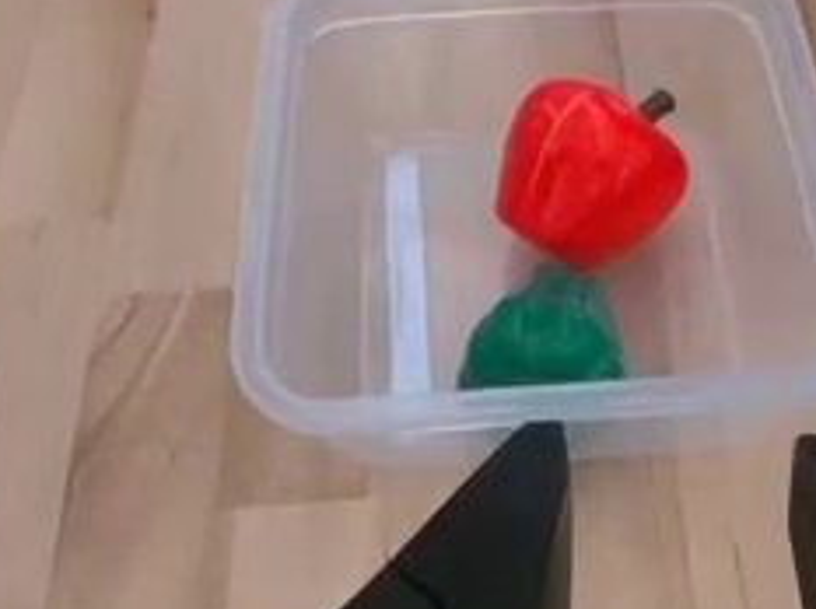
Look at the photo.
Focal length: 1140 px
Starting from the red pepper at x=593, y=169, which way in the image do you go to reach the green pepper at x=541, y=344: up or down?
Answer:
Down.
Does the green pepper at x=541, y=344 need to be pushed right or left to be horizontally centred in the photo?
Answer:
Left.
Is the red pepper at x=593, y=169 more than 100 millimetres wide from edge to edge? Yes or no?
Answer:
No.
